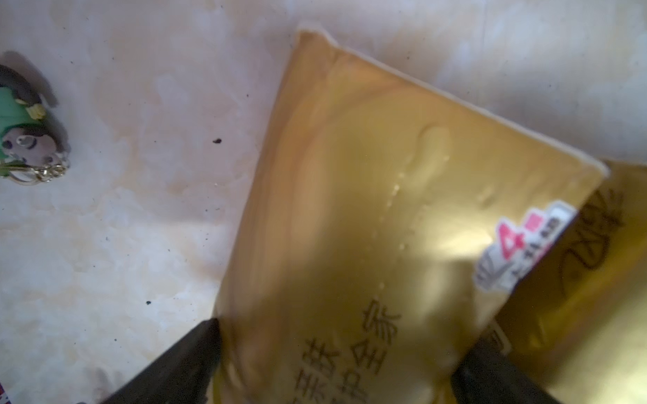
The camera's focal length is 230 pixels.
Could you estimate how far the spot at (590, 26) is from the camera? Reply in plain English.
The spot at (590, 26) is at a depth of 98 mm.
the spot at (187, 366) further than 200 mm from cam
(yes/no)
no
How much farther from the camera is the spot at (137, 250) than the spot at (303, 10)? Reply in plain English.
Along the optical axis, the spot at (137, 250) is offset behind the spot at (303, 10) by 52 mm.
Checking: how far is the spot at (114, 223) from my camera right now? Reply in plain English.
Looking through the camera, the spot at (114, 223) is about 160 mm away.
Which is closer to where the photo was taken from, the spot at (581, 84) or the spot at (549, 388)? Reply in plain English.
From the camera's viewpoint, the closer of the spot at (581, 84) and the spot at (549, 388) is the spot at (549, 388).
